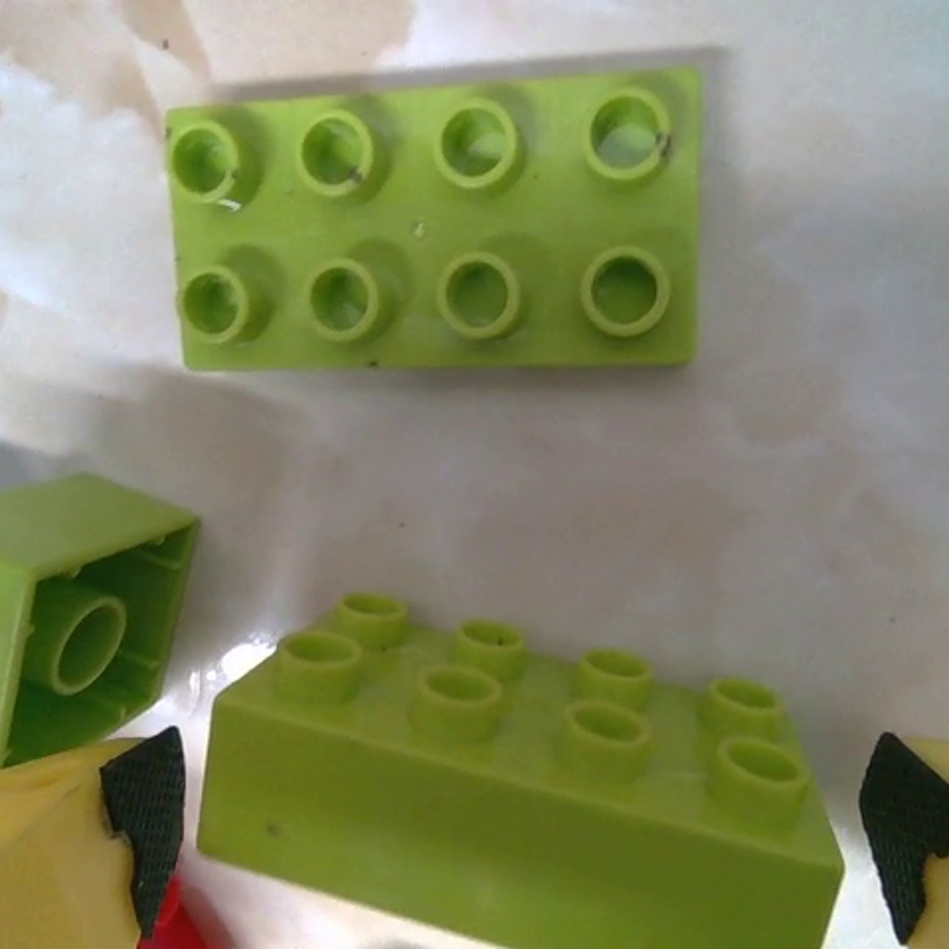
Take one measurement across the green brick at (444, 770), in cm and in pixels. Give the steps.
Actual span ≈ 6.3 cm
Endpoints: (215, 717), (840, 863)
Span in pixels = √((840 − 215)² + (863 − 717)²) = 642 px
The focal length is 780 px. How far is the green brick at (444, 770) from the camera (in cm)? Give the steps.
Distance from the camera = focal length × actual span / span in pixels = 780 × 6.3 / 642 = 7.7 cm
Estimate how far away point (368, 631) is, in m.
0.097
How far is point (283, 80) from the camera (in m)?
0.100
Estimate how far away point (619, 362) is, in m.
0.088
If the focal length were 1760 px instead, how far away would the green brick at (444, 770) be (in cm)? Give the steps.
Distance from the camera = focal length × actual span / span in pixels = 1760 × 6.3 / 642 = 17.3 cm
